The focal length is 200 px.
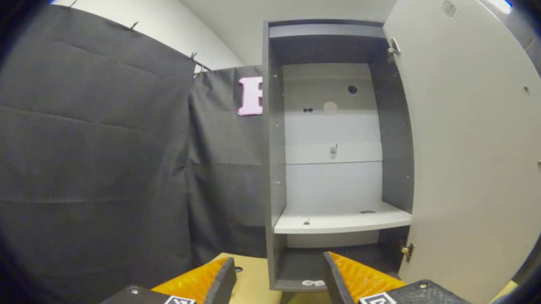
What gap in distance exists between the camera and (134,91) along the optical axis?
82.6 centimetres

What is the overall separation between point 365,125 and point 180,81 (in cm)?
115.5

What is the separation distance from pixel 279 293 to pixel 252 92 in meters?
1.248

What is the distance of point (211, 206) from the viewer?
106.6 cm

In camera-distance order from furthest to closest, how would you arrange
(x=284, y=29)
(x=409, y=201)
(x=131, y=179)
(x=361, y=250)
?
(x=131, y=179), (x=361, y=250), (x=284, y=29), (x=409, y=201)

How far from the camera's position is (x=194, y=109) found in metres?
1.190

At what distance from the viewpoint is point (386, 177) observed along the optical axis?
605 mm

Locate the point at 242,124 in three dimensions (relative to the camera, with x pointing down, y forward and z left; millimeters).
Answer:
(-193, 1188, 170)

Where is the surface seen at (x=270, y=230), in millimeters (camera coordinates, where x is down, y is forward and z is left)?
(210, 436, 0)

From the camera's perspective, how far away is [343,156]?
689 millimetres

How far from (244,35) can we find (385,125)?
8.505 feet

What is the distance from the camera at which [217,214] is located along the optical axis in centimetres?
105.8

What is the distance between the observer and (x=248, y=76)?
1290 millimetres

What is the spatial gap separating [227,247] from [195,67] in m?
1.442

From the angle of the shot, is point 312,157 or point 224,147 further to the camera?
point 224,147

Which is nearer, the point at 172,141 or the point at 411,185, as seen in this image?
the point at 411,185

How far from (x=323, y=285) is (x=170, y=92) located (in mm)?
1301

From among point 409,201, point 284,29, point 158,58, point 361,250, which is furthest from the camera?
point 158,58

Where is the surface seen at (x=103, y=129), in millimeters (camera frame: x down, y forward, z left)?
(-116, 660, 761)

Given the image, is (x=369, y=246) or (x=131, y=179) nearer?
(x=369, y=246)

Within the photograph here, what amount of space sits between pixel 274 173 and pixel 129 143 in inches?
30.47

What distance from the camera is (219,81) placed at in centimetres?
128.8

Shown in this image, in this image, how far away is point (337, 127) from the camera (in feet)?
2.307
